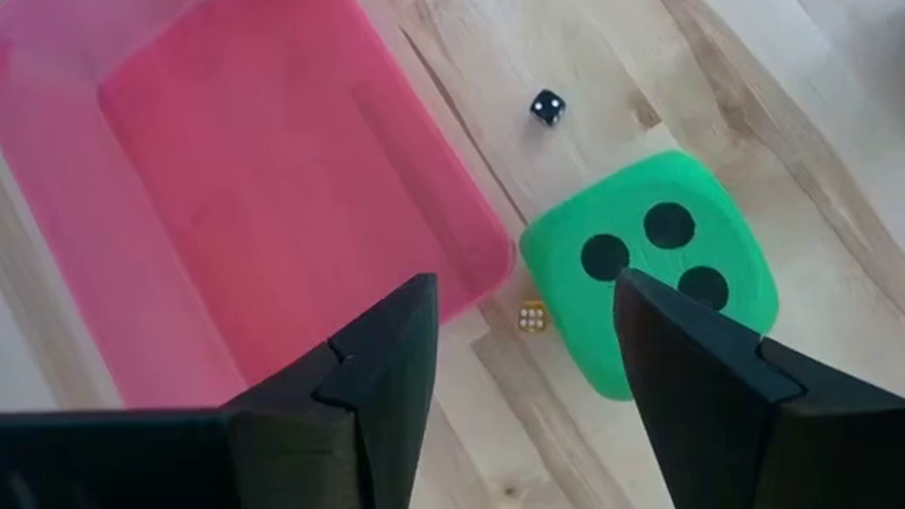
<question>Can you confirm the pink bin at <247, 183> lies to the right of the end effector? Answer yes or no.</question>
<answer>No.</answer>
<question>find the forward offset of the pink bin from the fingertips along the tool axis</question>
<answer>The pink bin: 19.9 cm.</answer>
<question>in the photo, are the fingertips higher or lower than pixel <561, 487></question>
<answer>In the photo, the fingertips appear higher than pixel <561, 487>.</answer>
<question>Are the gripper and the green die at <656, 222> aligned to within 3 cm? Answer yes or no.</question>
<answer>No.</answer>
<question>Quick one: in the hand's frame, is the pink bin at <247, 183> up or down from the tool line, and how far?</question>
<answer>Go 3.7 cm down.</answer>
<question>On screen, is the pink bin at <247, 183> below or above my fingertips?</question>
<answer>The pink bin at <247, 183> appears above the fingertips in the 2D image.</answer>
